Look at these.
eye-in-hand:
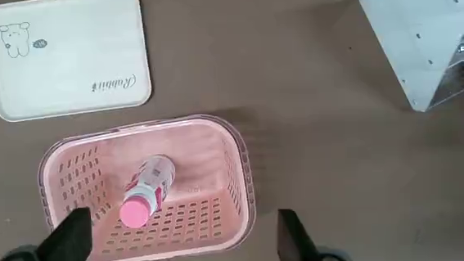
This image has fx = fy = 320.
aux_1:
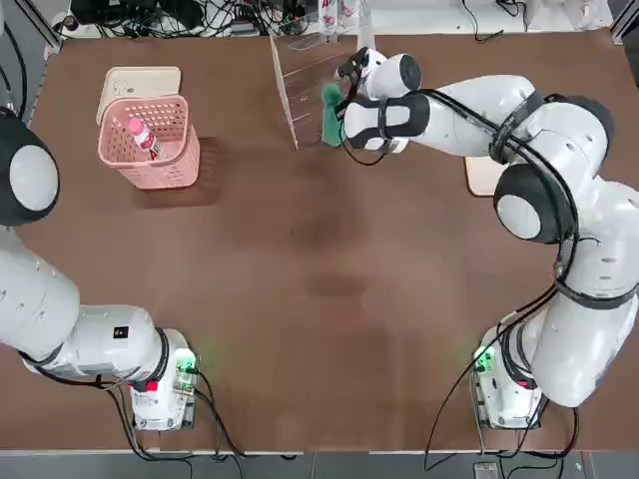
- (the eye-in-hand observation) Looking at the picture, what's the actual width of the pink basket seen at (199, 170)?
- 20.0 cm
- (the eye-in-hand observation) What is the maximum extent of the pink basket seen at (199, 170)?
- 29.7 cm
